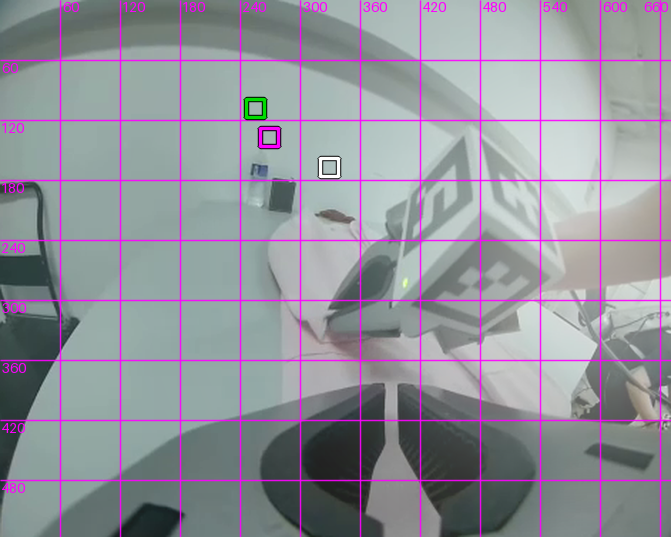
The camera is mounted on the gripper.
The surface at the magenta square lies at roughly 798 millimetres from the camera.
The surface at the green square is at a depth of 736 millimetres.
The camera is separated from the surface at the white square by 912 millimetres.
